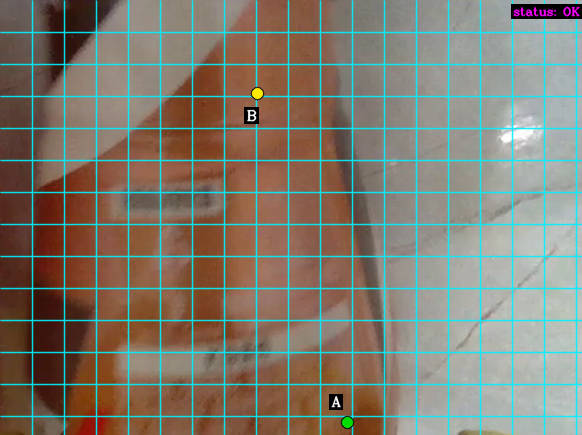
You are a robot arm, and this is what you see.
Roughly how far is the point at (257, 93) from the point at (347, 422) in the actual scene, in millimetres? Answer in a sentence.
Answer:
From the point at (257, 93) to the point at (347, 422) it is 43 mm.
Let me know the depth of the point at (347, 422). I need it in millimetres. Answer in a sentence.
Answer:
Looking through the camera, the point at (347, 422) is about 77 mm away.
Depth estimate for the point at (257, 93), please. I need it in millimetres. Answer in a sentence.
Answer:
In this image, the depth of the point at (257, 93) is roughly 66 mm.
